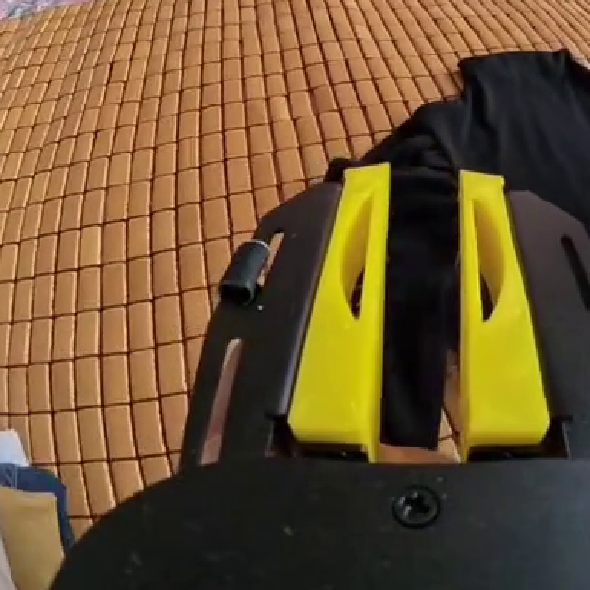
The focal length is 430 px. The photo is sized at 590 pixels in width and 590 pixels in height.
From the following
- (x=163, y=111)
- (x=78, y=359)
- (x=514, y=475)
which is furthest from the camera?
(x=163, y=111)

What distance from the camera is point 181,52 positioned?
1.636 feet

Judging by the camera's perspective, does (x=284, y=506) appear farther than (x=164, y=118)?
No

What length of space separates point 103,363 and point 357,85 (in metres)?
0.38

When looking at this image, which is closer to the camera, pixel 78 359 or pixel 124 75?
pixel 78 359

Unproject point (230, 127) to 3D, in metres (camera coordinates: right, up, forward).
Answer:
(-0.073, 0.167, 0.433)

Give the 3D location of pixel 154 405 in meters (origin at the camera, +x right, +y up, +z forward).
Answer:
(-0.110, -0.087, 0.339)

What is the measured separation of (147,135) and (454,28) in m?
0.42

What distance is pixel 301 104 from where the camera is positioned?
0.44 meters

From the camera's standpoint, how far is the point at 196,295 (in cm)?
36.9

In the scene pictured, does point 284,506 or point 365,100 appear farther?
point 365,100

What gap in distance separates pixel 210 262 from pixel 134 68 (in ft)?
1.00

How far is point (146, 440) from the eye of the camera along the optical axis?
1.080 ft

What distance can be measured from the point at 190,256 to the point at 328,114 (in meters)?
0.20

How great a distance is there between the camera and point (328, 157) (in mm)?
403

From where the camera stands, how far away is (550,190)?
35.8 cm

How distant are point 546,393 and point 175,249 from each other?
0.36m

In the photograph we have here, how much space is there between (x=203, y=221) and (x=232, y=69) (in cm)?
20.8

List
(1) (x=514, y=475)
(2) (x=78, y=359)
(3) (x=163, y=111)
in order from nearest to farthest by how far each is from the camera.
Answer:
(1) (x=514, y=475) → (2) (x=78, y=359) → (3) (x=163, y=111)

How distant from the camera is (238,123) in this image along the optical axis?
0.43 meters

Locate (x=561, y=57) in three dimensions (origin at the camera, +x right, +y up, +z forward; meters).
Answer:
(0.338, 0.300, 0.422)

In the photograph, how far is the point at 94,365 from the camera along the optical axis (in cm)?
35.7

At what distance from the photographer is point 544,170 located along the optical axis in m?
0.37
